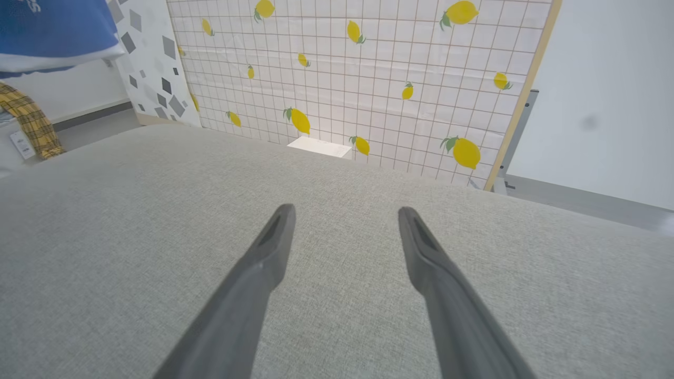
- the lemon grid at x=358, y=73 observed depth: 79.5 centimetres
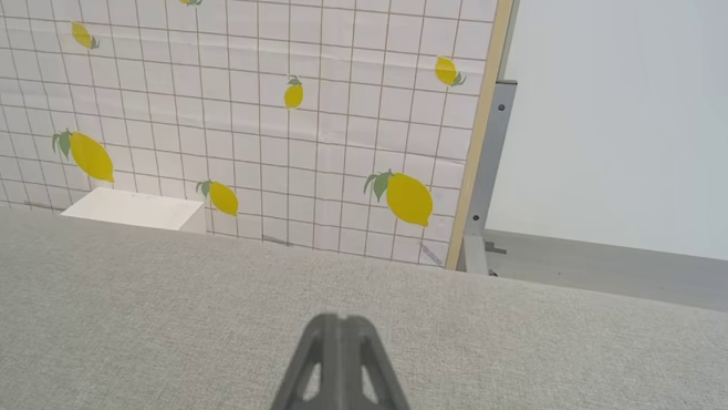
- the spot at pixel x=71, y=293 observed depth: 36.3 centimetres
